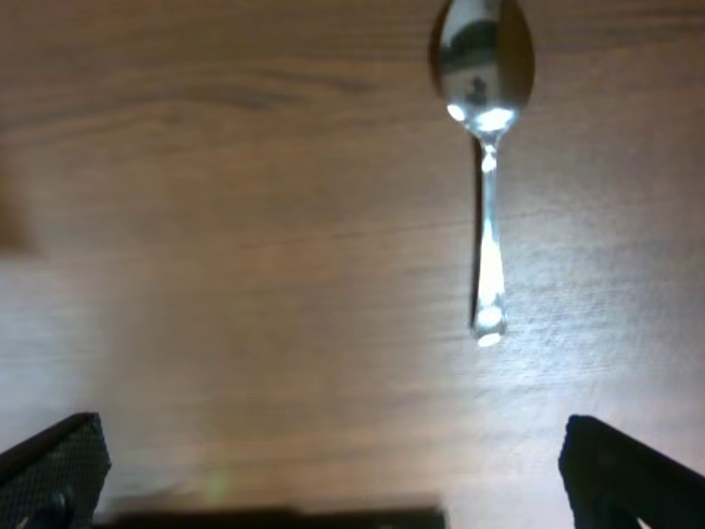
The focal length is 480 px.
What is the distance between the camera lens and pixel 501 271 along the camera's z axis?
0.27 metres

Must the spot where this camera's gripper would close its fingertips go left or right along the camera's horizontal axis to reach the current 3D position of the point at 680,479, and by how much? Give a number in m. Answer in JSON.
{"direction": "right", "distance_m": 0.051}

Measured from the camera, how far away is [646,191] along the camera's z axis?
0.816 feet

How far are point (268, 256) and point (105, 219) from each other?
9.4 centimetres

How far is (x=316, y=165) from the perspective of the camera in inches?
9.63

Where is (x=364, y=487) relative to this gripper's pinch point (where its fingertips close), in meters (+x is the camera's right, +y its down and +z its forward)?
(0.014, 0.134, 0.266)

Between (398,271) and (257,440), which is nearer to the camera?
(398,271)

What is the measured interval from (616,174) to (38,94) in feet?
0.96

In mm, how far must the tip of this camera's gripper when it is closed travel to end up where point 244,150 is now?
181

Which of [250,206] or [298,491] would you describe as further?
[298,491]

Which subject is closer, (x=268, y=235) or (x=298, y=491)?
(x=268, y=235)

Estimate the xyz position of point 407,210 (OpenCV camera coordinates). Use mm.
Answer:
(29, -29, 255)

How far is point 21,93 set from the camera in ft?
0.75

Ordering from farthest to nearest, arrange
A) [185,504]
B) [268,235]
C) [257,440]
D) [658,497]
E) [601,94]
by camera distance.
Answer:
[185,504] > [257,440] > [268,235] > [601,94] > [658,497]

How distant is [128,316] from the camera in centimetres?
29.1

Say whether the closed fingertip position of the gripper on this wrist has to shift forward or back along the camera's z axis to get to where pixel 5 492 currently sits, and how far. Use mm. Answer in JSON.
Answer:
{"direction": "back", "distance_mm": 30}

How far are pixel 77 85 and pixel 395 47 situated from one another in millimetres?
156

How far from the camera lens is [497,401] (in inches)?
12.49

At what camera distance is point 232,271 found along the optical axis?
274 millimetres

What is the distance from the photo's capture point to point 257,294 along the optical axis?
282 millimetres

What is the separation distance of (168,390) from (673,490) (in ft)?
1.01

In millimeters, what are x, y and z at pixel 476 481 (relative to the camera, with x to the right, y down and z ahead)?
(91, 159, 354)

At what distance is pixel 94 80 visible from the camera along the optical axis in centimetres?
22.6

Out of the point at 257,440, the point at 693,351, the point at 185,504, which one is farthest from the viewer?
the point at 185,504

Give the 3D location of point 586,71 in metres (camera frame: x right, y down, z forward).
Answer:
(0.107, -0.089, 0.222)

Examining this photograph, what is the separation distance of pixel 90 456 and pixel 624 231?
0.27m

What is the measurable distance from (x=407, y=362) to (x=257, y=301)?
0.333ft
